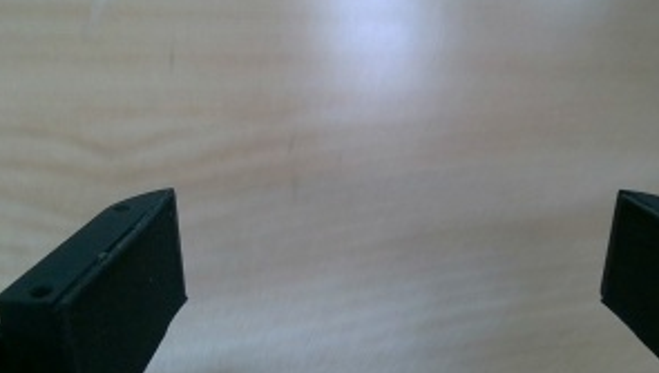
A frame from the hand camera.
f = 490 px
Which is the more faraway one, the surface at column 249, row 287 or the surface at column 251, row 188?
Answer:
The surface at column 251, row 188.
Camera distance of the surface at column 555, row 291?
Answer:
13.6 cm.
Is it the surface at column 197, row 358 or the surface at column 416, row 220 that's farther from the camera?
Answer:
The surface at column 416, row 220.
